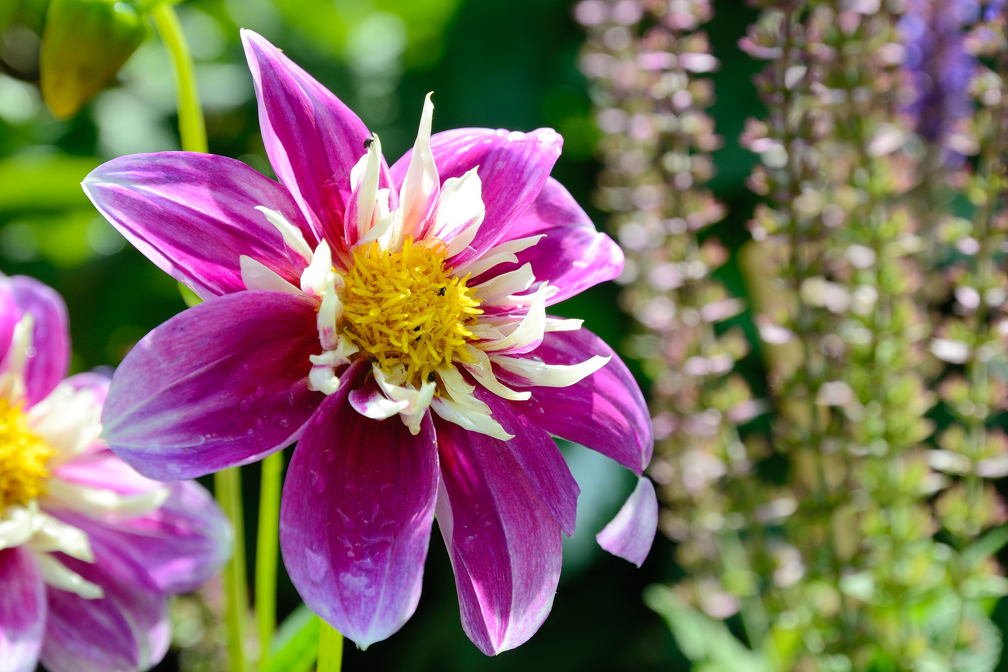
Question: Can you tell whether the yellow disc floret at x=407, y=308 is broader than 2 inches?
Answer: No.

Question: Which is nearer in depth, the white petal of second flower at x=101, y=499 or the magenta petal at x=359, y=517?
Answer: The magenta petal.

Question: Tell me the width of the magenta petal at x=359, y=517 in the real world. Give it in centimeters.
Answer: ~2.3 centimeters.

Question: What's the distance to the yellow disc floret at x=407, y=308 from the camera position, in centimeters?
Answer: ~21.3 centimeters.

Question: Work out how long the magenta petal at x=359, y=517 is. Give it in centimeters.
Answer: ~4.4 centimeters.

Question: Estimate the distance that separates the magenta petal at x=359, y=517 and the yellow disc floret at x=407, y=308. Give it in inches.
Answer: ~1.5 inches.

